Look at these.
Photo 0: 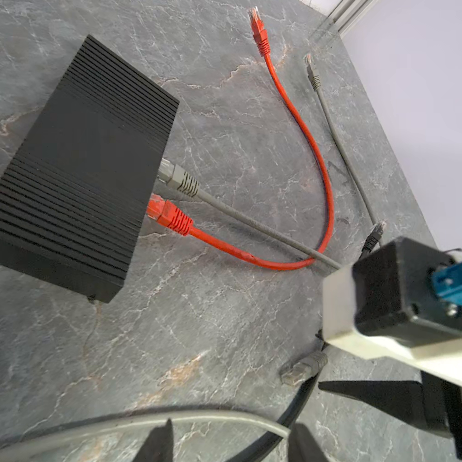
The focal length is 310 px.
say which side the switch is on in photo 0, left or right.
left
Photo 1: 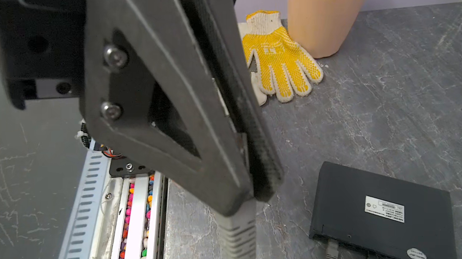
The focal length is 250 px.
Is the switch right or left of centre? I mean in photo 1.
right
